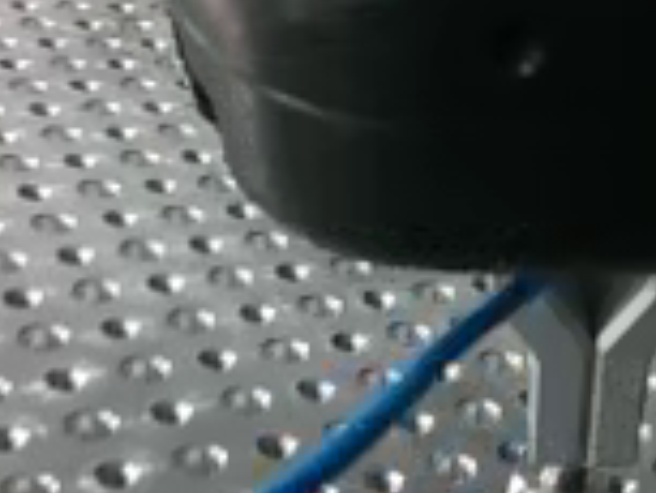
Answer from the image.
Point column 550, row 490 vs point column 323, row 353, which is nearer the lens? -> point column 550, row 490
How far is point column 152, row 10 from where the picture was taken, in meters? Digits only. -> 0.413
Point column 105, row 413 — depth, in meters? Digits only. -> 0.233
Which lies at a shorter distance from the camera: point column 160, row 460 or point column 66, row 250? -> point column 160, row 460
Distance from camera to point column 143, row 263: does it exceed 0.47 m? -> no
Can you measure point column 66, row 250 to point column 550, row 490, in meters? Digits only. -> 0.117
